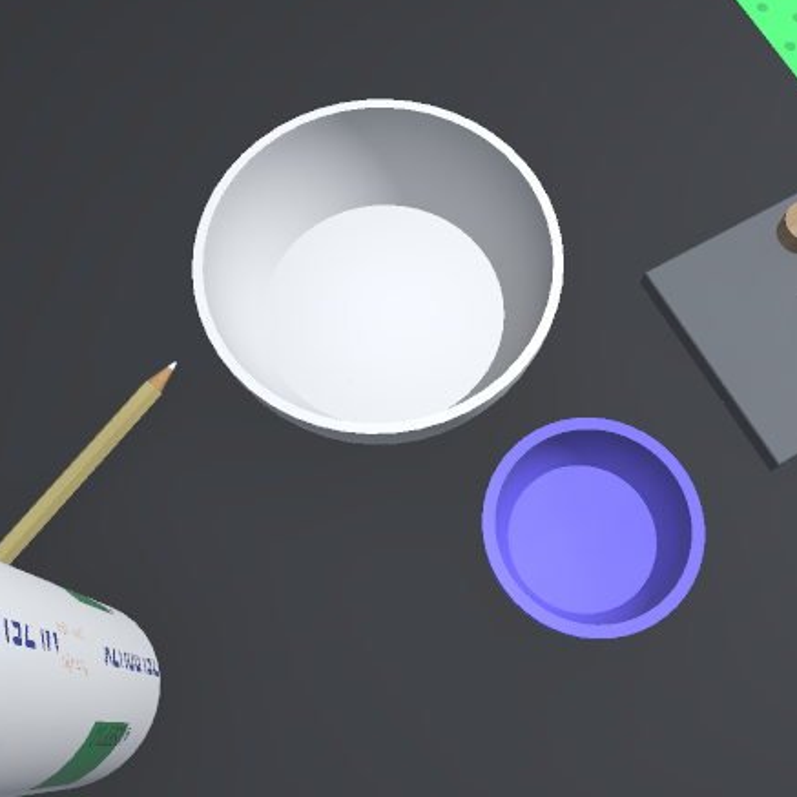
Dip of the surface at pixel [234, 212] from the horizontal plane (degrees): 81
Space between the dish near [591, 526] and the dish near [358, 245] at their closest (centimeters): 1.4
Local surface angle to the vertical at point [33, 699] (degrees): 0
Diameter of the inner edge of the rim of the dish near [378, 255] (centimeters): 10.7
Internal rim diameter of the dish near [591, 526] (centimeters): 5.8
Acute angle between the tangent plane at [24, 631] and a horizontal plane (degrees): 90
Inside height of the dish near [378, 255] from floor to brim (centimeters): 4.2
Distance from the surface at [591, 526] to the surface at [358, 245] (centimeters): 12.6
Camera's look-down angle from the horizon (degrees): 72
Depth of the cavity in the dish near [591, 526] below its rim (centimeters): 2.2
